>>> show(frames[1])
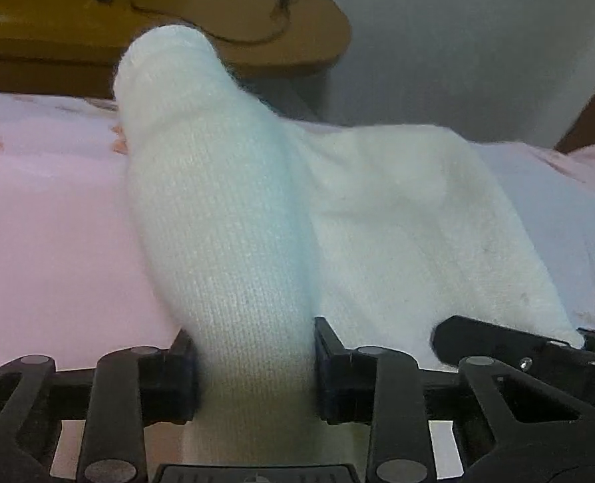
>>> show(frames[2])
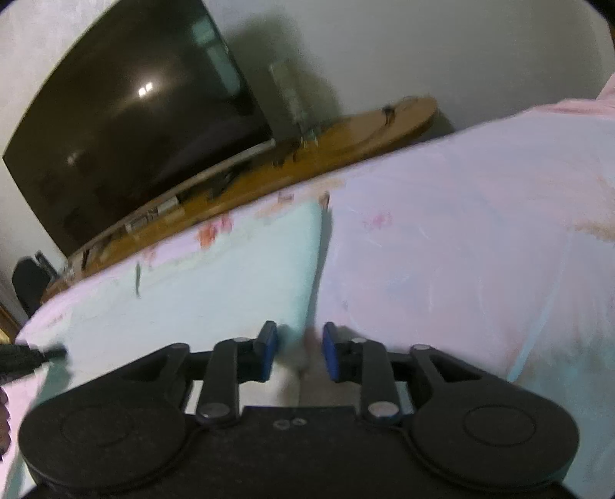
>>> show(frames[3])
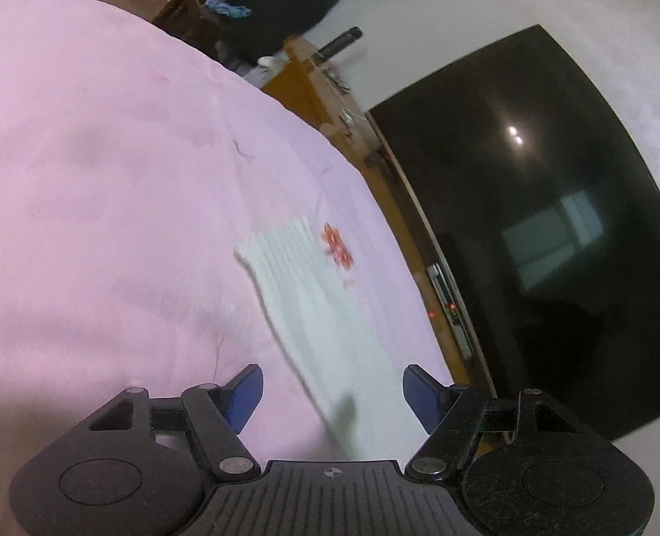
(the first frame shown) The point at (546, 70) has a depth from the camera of 147 centimeters.
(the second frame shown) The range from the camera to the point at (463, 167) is 23 centimeters.
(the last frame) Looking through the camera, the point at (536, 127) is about 73 centimeters away.
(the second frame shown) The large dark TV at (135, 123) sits 71 centimeters from the camera.
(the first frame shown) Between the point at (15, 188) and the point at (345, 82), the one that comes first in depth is the point at (15, 188).
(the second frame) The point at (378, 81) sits 80 centimeters from the camera.
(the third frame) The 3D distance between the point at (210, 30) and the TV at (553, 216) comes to 169 centimeters.
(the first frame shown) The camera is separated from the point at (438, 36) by 122 centimeters.
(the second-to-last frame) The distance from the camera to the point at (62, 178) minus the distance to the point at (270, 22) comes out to 12 centimeters.
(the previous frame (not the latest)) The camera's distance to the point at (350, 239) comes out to 22 centimeters.
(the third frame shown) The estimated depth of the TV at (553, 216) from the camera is 72 centimeters.
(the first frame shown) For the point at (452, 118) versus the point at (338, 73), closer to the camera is the point at (338, 73).
